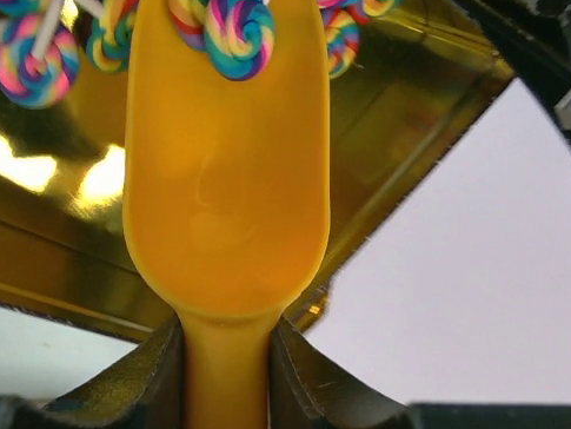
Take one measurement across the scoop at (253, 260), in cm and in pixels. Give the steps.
True size ≈ 4.7 cm
Edges: (133, 260), (320, 260)
Apparent size = 320 − 133 = 187 px
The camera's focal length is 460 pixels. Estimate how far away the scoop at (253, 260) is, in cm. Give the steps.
Depth = focal length × true size ÷ apparent size = 460 × 4.7 ÷ 187 = 11.6 cm
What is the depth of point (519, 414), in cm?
3.4
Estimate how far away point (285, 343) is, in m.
0.108
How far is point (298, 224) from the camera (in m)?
0.116
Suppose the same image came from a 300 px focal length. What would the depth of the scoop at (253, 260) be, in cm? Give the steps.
Depth = focal length × true size ÷ apparent size = 300 × 4.7 ÷ 187 = 7.5 cm
